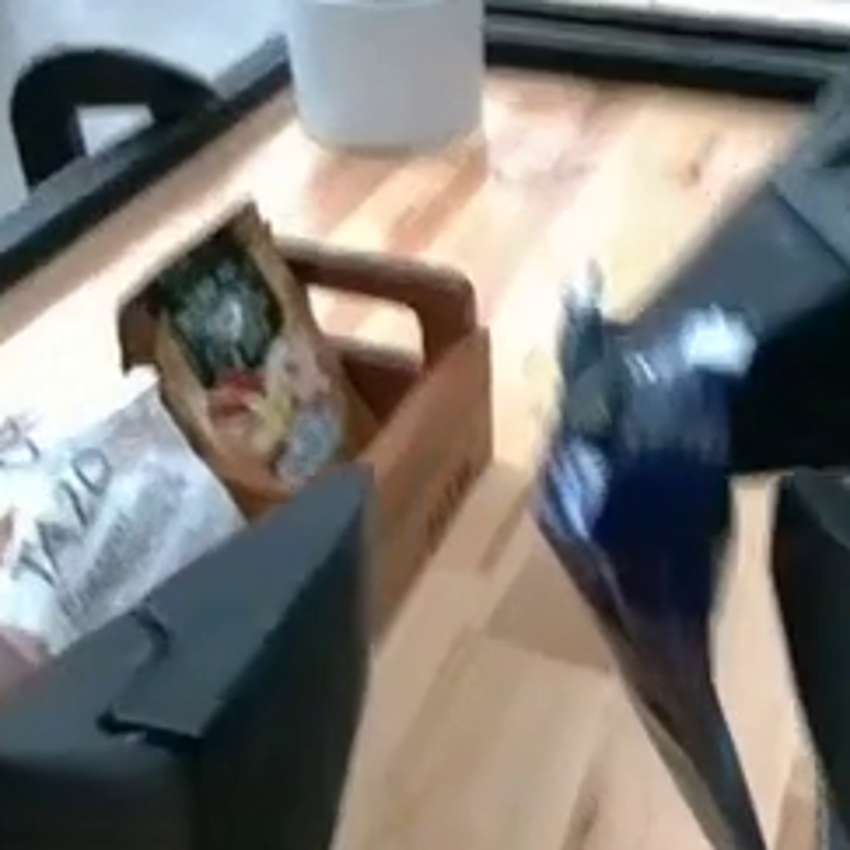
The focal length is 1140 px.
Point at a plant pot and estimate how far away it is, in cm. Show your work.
Pixel: (383, 43)
Endpoints: (288, 48), (480, 48)
Apparent size = 480 - 288 = 192 px
Actual size: about 9.5 cm
Distance from the camera = focal length * actual size / apparent size = 1140 * 9.5 / 192 = 56.4 cm
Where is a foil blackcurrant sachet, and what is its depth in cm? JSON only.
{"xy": [638, 480], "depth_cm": 10.5}
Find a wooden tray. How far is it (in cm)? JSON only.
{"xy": [428, 390], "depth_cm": 31.7}
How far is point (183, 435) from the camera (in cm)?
28.1
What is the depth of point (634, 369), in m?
0.11
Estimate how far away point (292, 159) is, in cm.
56.3
